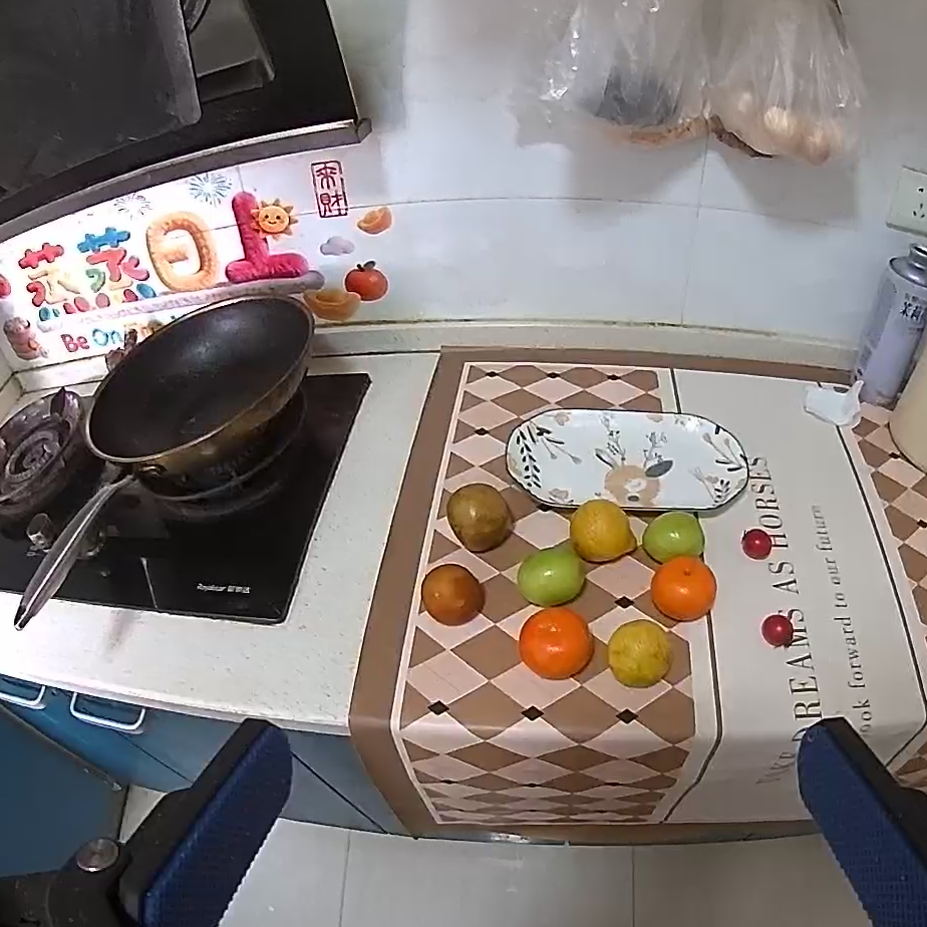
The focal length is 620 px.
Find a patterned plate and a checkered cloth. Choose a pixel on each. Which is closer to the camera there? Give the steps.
Patterned plate: pixel (564, 455), depth ≈ 71.6 cm
Checkered cloth: pixel (502, 745), depth ≈ 52.3 cm
Depths: 52.3 < 71.6
Closer: checkered cloth
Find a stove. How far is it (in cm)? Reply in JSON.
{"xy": [218, 546], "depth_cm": 63.8}
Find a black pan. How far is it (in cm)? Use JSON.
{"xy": [196, 392], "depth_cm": 71.1}
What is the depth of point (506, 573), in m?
0.62
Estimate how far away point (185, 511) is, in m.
0.66
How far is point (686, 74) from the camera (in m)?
0.48
